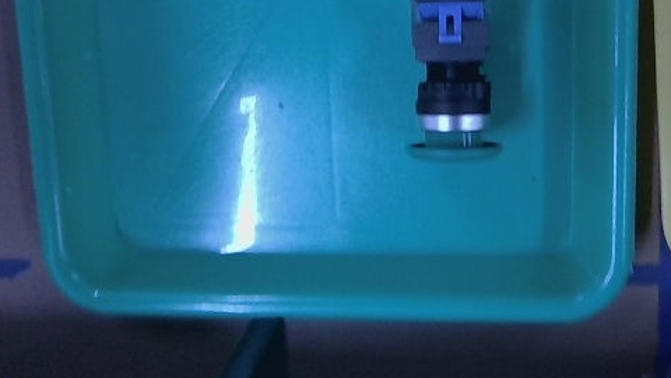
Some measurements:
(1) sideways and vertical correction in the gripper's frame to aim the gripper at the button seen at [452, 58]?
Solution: 0.2 inches to the left / 2.4 inches up.
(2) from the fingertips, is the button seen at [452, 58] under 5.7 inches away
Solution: Yes.
